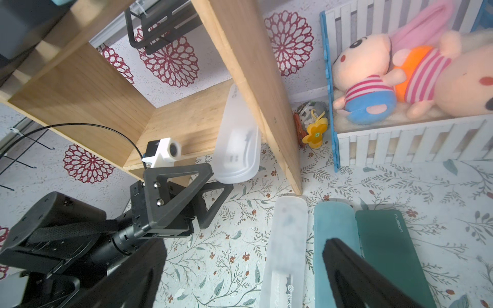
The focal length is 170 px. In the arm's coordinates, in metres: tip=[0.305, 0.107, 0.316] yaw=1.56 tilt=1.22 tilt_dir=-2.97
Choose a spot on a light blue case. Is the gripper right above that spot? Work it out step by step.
Light blue case: at (334, 223)
Going straight down, the gripper lands at: (320, 293)
Gap right in the picture ≈ 0.055 m
Gap up in the picture ≈ 0.103 m
Picture right, in the arm's axes = (cos(yaw), sin(yaw)) = (cos(1.56), sin(1.56)) = (0.011, 1.000)
Picture up, in the arm's axes = (-sin(yaw), cos(yaw)) = (-1.000, 0.011)
Move = gap right * picture right + gap up * picture up = 0.055 * (0.011, 1.000) + 0.103 * (-1.000, 0.011) = (-0.102, 0.056) m
Target = tip + move = (0.305, 0.107) + (-0.102, 0.056) = (0.203, 0.163) m
Distance to move = sqrt((-0.102)^2 + 0.056^2) = 0.116 m
Lined up (within 0.02 m)? 0.116 >= 0.02, so no
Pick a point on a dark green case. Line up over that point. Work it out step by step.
Dark green case: at (389, 251)
Going straight down, the gripper lands at: (320, 293)
Gap right in the picture ≈ 0.122 m
Gap up in the picture ≈ 0.046 m
Picture right, in the arm's axes = (cos(yaw), sin(yaw)) = (cos(1.56), sin(1.56)) = (0.011, 1.000)
Picture up, in the arm's axes = (-sin(yaw), cos(yaw)) = (-1.000, 0.011)
Move = gap right * picture right + gap up * picture up = 0.122 * (0.011, 1.000) + 0.046 * (-1.000, 0.011) = (-0.045, 0.123) m
Target = tip + move = (0.305, 0.107) + (-0.045, 0.123) = (0.260, 0.230) m
Distance to move = sqrt((-0.045)^2 + 0.123^2) = 0.131 m
Already lined up (within 0.02 m)? 0.131 >= 0.02, so no
